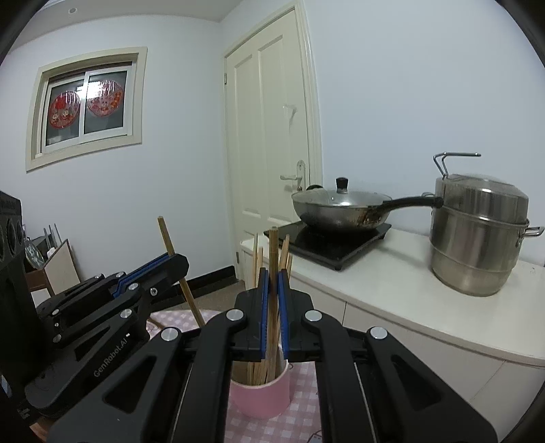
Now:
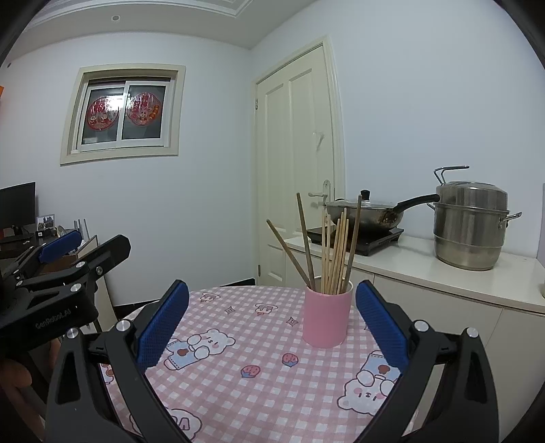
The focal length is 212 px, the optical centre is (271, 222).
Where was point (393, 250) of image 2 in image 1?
[376, 257]
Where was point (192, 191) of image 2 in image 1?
[159, 180]
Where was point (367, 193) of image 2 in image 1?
[344, 181]
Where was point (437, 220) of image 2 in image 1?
[436, 226]
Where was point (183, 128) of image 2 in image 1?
[145, 114]
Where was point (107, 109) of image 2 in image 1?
[69, 105]
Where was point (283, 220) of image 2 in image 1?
[258, 205]
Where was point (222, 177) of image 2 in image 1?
[190, 161]
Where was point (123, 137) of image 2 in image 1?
[85, 131]
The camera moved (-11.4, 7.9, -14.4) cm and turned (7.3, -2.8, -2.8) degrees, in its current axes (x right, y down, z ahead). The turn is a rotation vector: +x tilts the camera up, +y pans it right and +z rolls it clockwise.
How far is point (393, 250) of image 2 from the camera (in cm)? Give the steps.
In image 1: (376, 257)
Lens distortion: too large to triangulate
Estimated depth ≈ 62.0 cm
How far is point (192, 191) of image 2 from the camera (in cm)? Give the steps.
In image 1: (159, 180)
Lens distortion: too large to triangulate
Estimated depth ≈ 160.8 cm
